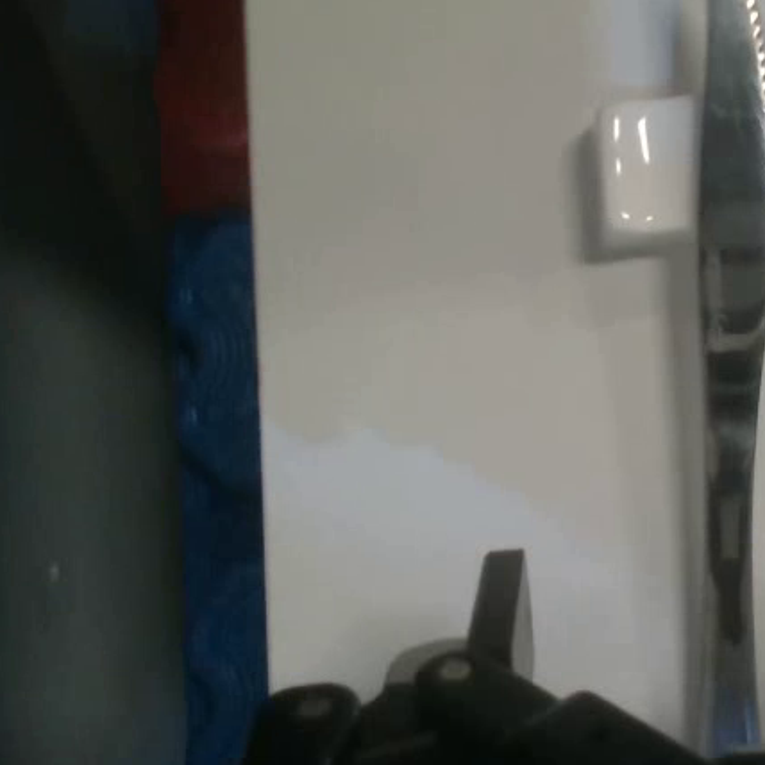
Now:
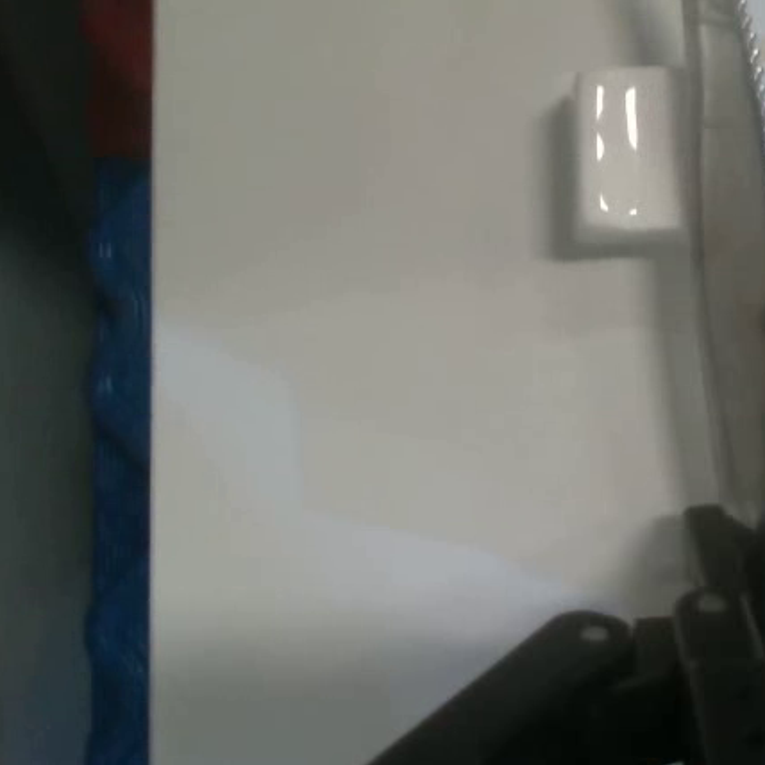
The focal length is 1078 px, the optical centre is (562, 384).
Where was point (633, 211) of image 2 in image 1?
[649, 218]
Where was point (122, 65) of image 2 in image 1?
[194, 132]
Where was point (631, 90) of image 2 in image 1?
[643, 118]
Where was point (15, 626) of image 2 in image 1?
[114, 641]
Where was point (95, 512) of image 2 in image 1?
[184, 532]
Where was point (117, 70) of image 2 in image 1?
[190, 137]
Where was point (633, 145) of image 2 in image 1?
[647, 163]
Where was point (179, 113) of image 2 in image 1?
[274, 161]
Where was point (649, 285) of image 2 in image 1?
[665, 278]
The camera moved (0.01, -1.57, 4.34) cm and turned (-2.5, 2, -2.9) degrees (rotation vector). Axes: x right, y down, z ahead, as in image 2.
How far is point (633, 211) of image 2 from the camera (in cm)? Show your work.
In image 1: (649, 218)
Lens distortion: small
Without the rotation = (649, 218) rotated by (2.5, -2, 2.9) degrees = (621, 174)
Parallax in y = 174 - 211 = -37 px
Pixels from centre = 174 - 384 = -210 px
Depth = (focal length * move down - pixels from centre * move ahead) / parallax = (1078 * (-1.57) - (-210) * 4.34) / (-37) = (-1692.46 - (-911.4)) / (-37) = -781.06 / (-37) = 21.1 cm
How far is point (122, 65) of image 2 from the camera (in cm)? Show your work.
In image 1: (194, 132)
Lens distortion: small
Without the rotation = (194, 132) rotated by (2.5, -2, 2.9) degrees = (162, 59)
Parallax in x = 162 - 122 = 40 px
Pixels from centre = 162 - 562 = -400 px
Depth = (focal length * move right - pixels from centre * move ahead) / parallax = (1078 * 0.01 - (-400) * 4.34) / 40 = (10.78 - (-1736)) / 40 = 1746.78 / 40 = 43.7 cm
